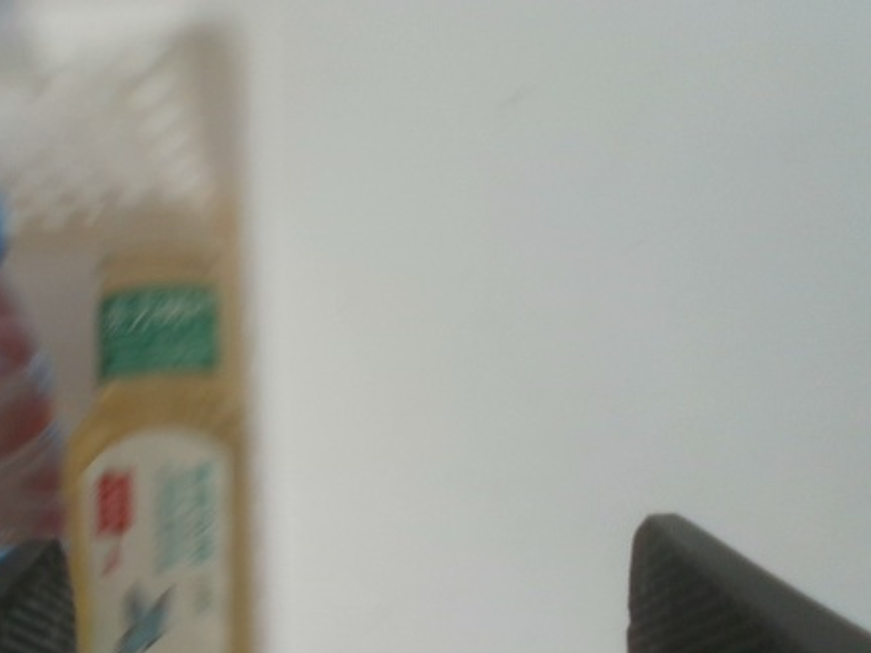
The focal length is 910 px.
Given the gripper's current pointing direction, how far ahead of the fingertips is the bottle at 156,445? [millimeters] The bottle at 156,445 is 126 mm ahead.
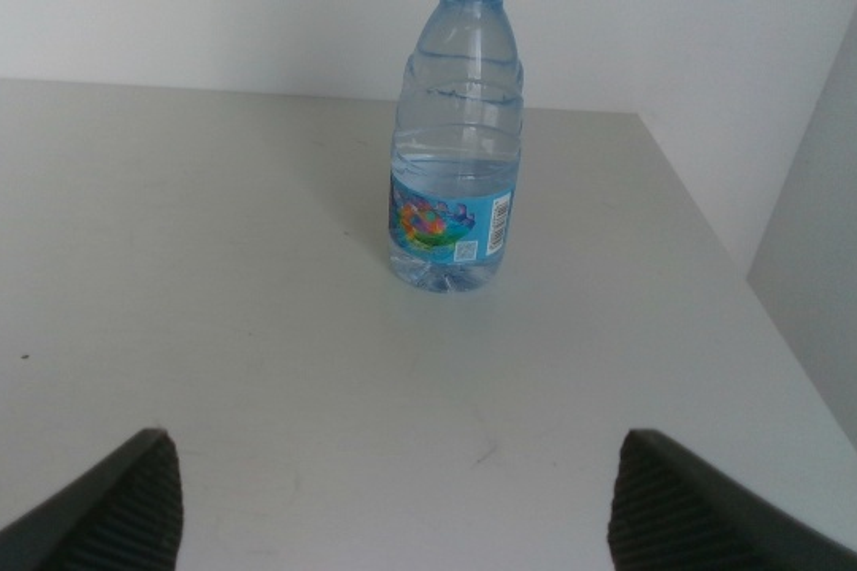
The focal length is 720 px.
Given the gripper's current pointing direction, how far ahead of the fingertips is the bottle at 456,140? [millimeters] The bottle at 456,140 is 244 mm ahead.
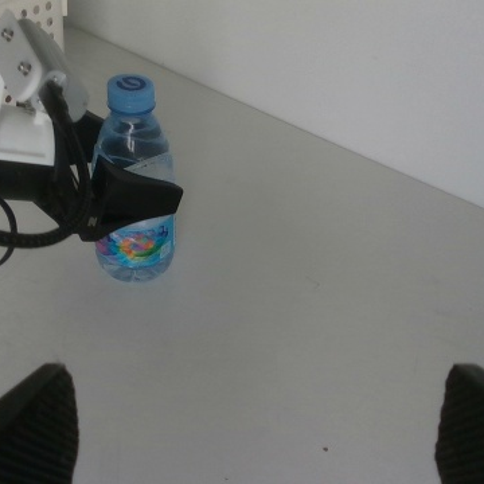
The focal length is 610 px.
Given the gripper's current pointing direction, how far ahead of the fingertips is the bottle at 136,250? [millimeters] The bottle at 136,250 is 342 mm ahead.
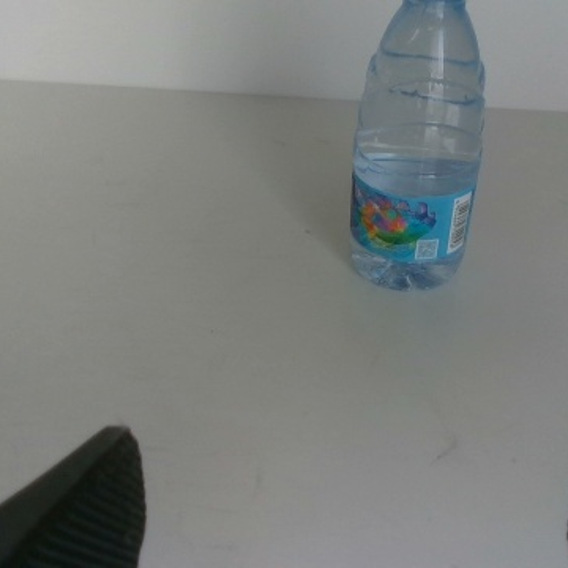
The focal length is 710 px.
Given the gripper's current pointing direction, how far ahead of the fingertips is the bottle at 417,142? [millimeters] The bottle at 417,142 is 244 mm ahead.
